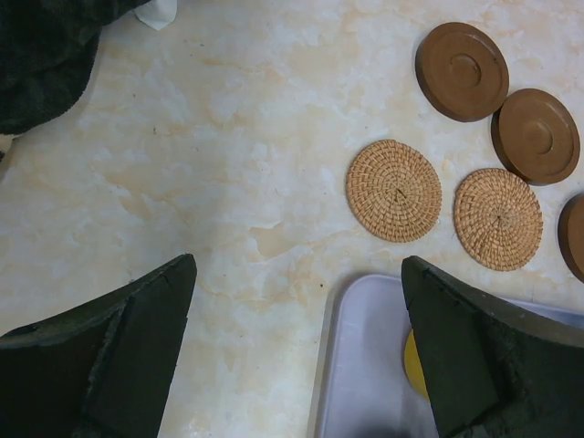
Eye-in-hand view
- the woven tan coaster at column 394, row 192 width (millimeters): 99
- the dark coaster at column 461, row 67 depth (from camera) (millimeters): 380
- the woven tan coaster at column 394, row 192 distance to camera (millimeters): 337
